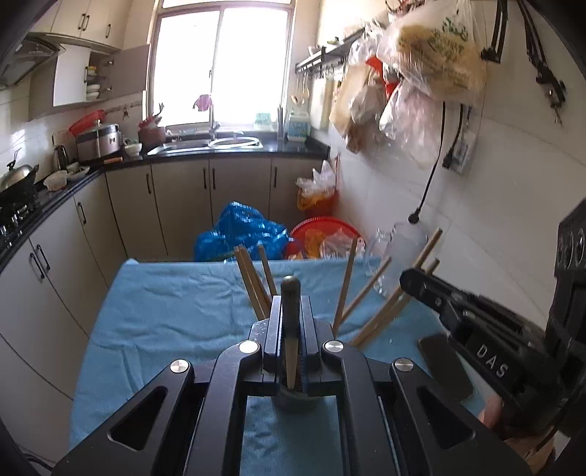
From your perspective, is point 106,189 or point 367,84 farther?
point 106,189

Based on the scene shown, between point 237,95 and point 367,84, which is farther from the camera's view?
point 237,95

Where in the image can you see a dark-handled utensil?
[290,293]

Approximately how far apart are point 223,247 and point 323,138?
0.990 meters

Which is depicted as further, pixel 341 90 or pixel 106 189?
pixel 106 189

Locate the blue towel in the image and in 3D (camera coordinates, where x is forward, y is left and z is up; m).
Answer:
(164, 303), at (0.375, 0.244, -0.116)

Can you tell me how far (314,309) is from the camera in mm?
418

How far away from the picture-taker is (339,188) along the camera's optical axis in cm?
118.0

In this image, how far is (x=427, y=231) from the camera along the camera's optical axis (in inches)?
23.06

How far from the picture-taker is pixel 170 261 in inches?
58.12

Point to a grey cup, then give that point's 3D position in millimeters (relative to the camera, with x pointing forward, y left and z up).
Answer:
(293, 401), at (210, -2, -179)

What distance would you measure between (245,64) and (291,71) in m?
0.378

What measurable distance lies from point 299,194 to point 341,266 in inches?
28.95

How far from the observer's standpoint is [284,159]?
1.257 metres

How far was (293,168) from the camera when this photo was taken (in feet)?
4.262

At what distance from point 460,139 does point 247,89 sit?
162.9 centimetres

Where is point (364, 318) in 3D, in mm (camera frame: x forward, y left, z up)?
(406, -142, -145)

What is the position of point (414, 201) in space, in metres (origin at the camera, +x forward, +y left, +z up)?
(0.631, -0.393, 0.134)

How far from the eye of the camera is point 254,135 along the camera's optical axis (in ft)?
5.206

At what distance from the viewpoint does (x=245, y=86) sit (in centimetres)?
144.8
